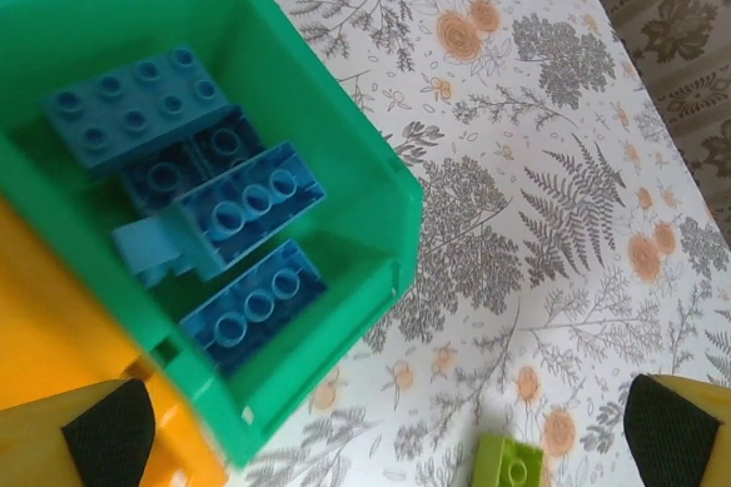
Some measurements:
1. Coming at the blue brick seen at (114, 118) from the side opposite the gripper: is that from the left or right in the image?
left
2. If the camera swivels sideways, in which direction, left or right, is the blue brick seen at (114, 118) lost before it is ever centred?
right
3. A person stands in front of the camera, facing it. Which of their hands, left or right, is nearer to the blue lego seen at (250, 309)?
right
